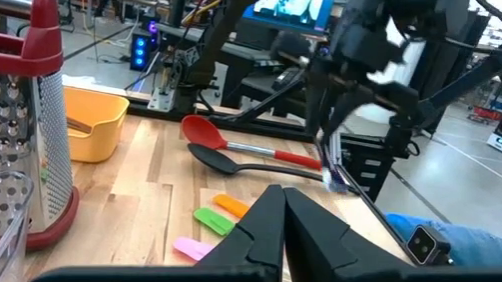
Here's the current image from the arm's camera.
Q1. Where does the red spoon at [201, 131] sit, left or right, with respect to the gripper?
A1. left

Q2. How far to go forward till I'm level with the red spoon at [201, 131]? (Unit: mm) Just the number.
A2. 416

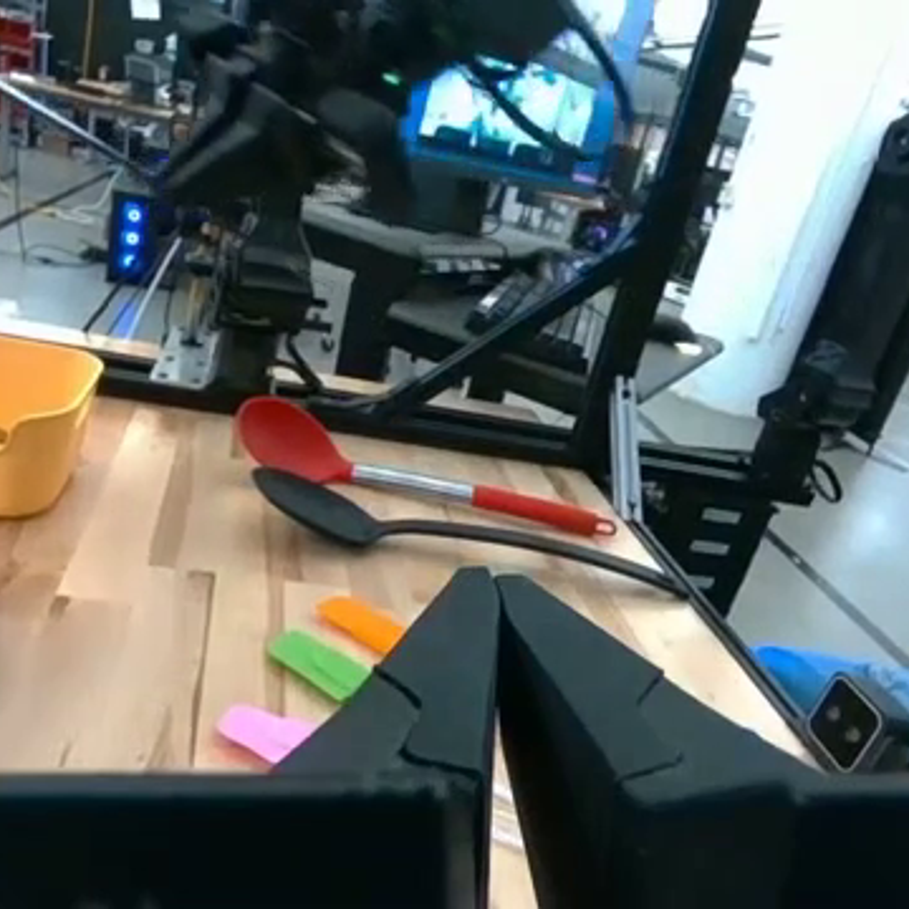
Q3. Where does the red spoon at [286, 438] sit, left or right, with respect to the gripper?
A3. left

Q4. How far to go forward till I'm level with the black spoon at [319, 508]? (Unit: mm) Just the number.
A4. 356

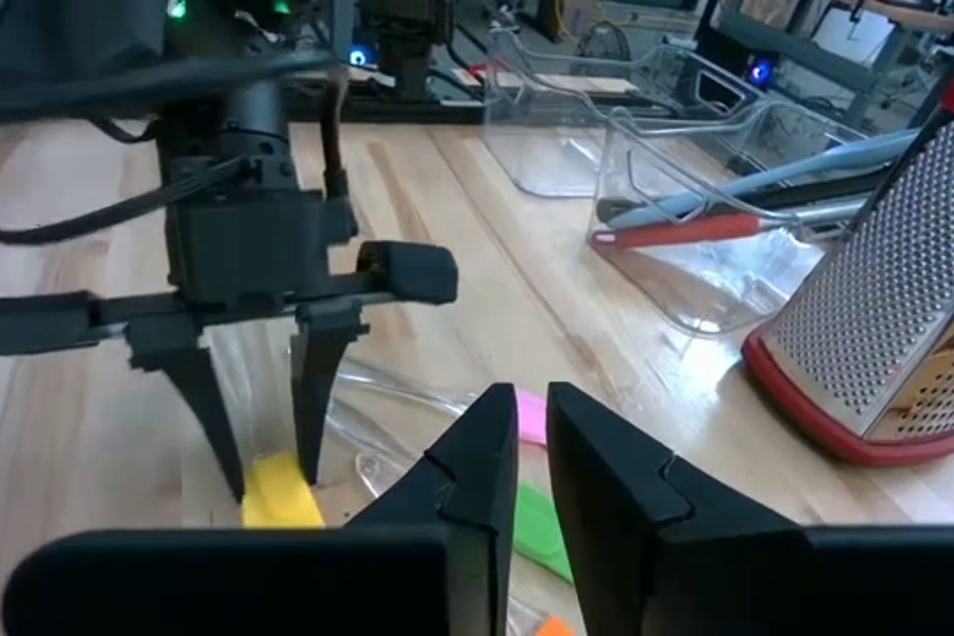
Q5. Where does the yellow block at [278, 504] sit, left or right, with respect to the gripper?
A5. left

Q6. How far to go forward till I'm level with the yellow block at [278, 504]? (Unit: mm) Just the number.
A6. 114

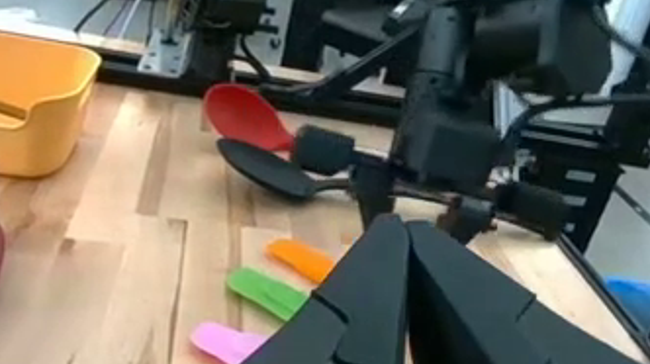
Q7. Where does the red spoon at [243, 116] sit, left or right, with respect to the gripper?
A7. left

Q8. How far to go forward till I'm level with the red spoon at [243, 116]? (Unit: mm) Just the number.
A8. 418

